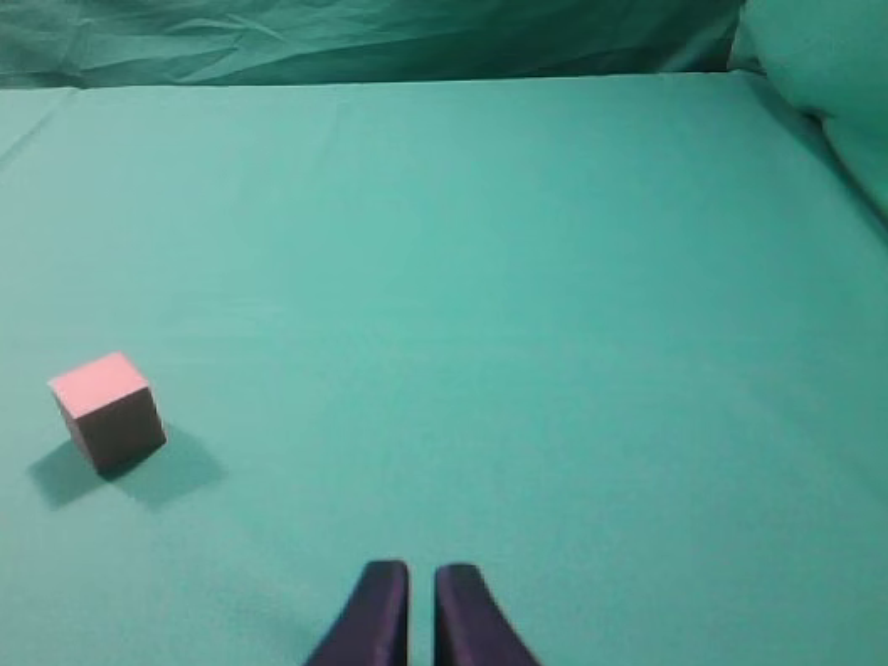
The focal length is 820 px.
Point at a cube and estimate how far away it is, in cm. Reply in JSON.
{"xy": [105, 399], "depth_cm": 31.5}
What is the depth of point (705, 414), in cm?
33.7
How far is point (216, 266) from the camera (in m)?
0.450
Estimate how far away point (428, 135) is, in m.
0.564
